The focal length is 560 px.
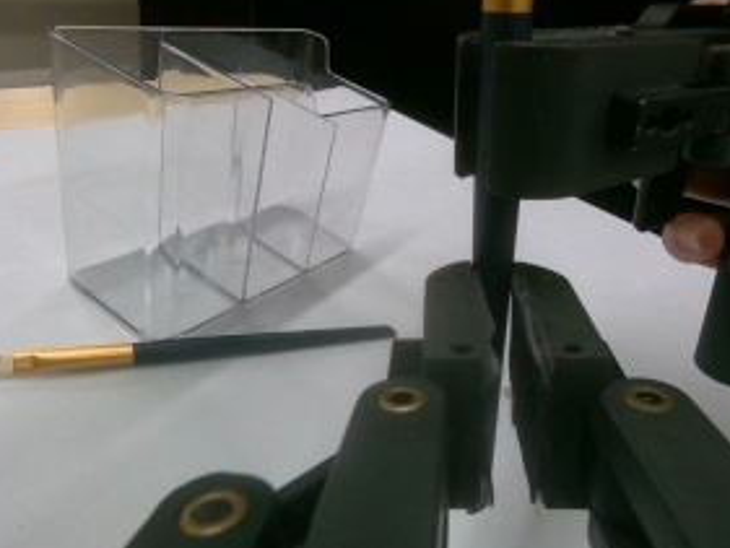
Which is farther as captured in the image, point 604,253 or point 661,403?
point 604,253

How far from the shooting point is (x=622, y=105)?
79mm

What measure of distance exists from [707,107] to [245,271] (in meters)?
0.187

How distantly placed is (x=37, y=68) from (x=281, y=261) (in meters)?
1.550

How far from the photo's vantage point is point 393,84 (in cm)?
108.0

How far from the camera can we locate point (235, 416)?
0.675ft

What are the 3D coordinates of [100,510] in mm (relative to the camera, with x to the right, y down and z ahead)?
(-74, 67, 169)

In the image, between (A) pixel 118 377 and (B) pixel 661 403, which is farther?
(A) pixel 118 377

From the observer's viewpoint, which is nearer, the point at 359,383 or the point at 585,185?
the point at 585,185

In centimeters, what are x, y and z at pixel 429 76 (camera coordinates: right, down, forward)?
(12.0, -36.0, 101.8)

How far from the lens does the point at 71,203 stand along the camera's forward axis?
221mm

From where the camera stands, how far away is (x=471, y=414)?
0.221 ft

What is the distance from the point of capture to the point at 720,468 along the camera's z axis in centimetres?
4.5

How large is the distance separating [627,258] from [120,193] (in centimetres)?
33.6

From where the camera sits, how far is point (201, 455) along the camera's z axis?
7.48 inches

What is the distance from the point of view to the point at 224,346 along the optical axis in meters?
0.224

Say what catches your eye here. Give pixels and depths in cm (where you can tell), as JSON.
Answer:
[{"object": "dark handle", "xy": [492, 229], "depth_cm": 8.5}, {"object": "clear divided organizer", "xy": [201, 159]}]

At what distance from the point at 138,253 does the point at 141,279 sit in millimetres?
11
